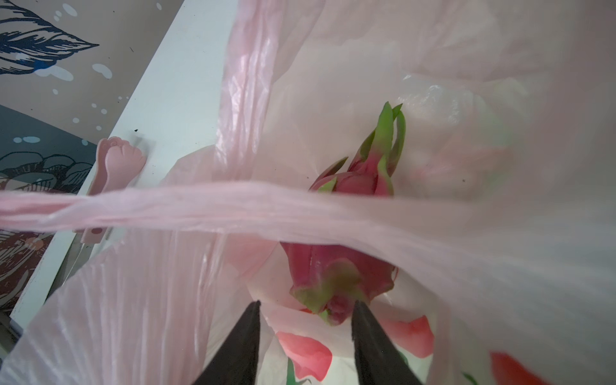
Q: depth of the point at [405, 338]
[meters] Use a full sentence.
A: The point at [405, 338] is at a depth of 0.186 meters.
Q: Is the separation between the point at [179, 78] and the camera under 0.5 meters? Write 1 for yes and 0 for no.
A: 1
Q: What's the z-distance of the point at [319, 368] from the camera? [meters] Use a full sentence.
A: The camera is separated from the point at [319, 368] by 0.169 meters.
